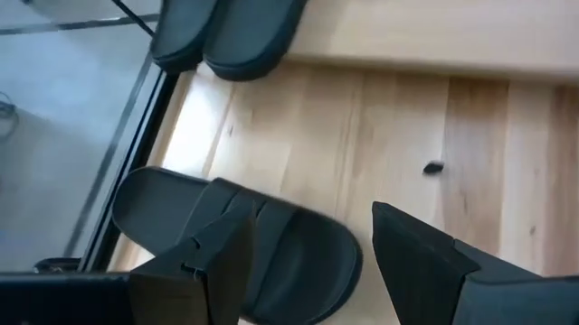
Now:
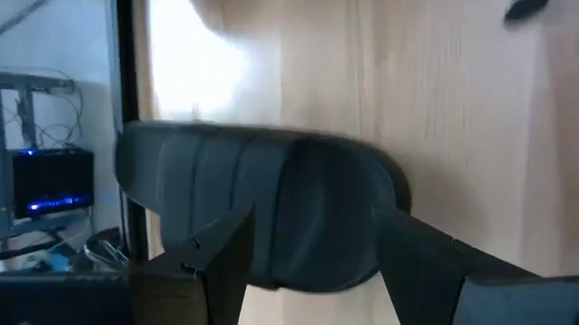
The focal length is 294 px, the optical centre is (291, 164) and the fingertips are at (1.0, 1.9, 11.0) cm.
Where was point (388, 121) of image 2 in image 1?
[353, 212]
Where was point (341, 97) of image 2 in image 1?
[326, 190]
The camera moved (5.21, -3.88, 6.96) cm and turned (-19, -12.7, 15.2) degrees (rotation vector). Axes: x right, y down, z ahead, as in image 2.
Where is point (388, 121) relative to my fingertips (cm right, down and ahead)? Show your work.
Same point in image 1: (353, 212)
Lens distortion: small
Without the rotation = (353, 212) rotated by (19, 12.7, -15.2) degrees = (425, 85)
Disparity in x = 425 - 388 = 37 px
Pixels from centre = 425 - 291 = 134 px
Depth = (focal length * move right - pixels from centre * move ahead) / disparity = (294 * 5.21 - 134 * 6.96) / 37 = (1531.74 - 932.64) / 37 = 599.1 / 37 = 16.2 cm
Right of the camera = (x - centre x) * depth / focal length = (388 - 291) * 16.2 / 294 = 5.3 cm
Down from the camera = (y - centre y) * depth / focal length = (121 - 164) * 16.2 / 294 = -2.4 cm
Offset = (right, down, depth) - fingertips = (5.3, -2.4, 16.2) - (1.0, 1.9, 11.0) = (4.3, -4.3, 5.2) cm
Between the fingers? no
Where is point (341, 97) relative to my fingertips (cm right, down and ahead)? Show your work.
Same point in image 1: (326, 190)
Lens distortion: small
Without the rotation = (326, 190) rotated by (19, 12.7, -15.2) degrees = (390, 70)
Disparity in x = 390 - 341 = 49 px
Pixels from centre = 390 - 291 = 99 px
Depth = (focal length * move right - pixels from centre * move ahead) / disparity = (294 * 5.21 - 99 * 6.96) / 49 = (1531.74 - 689.04) / 49 = 842.7 / 49 = 17.2 cm
Right of the camera = (x - centre x) * depth / focal length = (341 - 291) * 17.2 / 294 = 2.9 cm
Down from the camera = (y - centre y) * depth / focal length = (97 - 164) * 17.2 / 294 = -3.9 cm
Offset = (right, down, depth) - fingertips = (2.9, -3.9, 17.2) - (1.0, 1.9, 11.0) = (1.9, -5.8, 6.2) cm
Between the fingers? no
